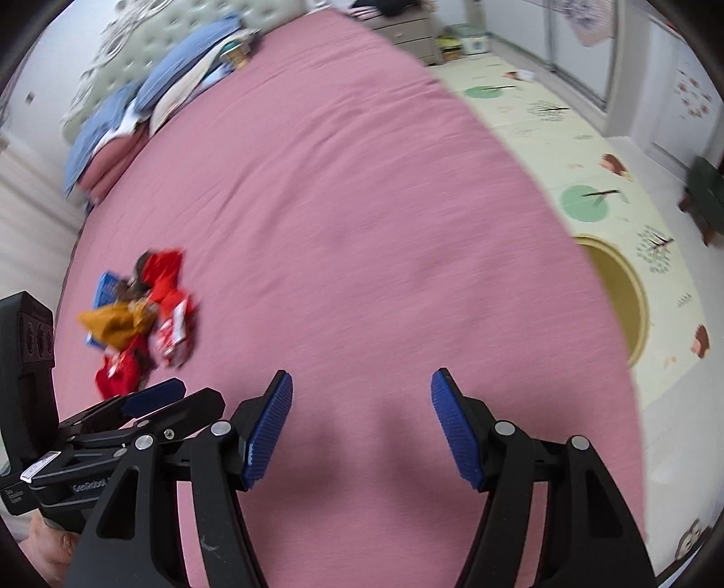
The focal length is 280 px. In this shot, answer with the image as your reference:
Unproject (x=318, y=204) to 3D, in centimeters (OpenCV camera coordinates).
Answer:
(-4.6, -11.1, 29.3)

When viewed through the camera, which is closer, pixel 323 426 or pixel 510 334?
pixel 510 334

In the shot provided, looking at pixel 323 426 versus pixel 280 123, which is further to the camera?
pixel 280 123

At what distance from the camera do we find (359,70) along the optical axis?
1.286 ft

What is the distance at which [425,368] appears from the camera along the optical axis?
20.4cm

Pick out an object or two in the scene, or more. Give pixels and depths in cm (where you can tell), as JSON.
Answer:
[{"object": "pillows", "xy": [136, 109]}, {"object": "pink bed cover", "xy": [362, 204], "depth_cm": 27.3}, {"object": "patterned floor mat", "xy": [611, 181]}]

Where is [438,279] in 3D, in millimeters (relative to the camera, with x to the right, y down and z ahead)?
(65, -21, 223)

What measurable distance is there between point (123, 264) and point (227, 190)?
0.380 metres

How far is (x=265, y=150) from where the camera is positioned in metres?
0.375

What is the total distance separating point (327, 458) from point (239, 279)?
213mm

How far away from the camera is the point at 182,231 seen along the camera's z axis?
0.390m

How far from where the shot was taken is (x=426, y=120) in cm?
29.2

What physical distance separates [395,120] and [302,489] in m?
0.427

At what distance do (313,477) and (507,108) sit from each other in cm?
137.9

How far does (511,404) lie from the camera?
0.174m

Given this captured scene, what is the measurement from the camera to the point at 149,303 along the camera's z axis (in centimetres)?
31.1

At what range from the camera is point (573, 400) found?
15.7 centimetres

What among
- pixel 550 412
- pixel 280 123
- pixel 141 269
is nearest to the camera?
pixel 550 412
